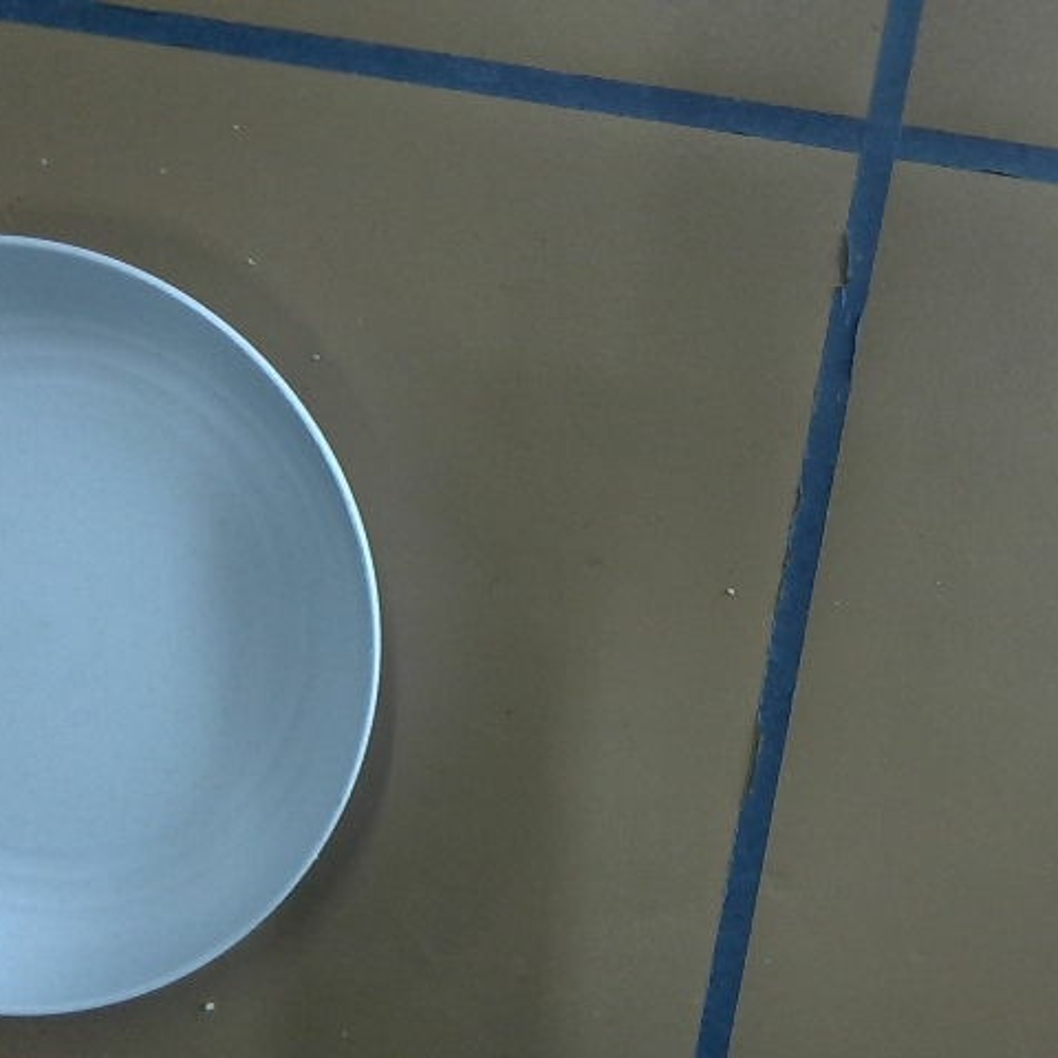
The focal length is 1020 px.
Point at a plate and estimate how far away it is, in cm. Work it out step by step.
Location: (159, 638)
Opposite edges: (156, 281), (156, 986)
Size in the image = 986 - 281 = 705 px
True size: about 20.9 cm
Distance = focal length * true size / size in the image = 1020 * 20.9 / 705 = 30.2 cm
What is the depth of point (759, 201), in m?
0.30
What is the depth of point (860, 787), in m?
0.32
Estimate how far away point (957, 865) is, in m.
0.32
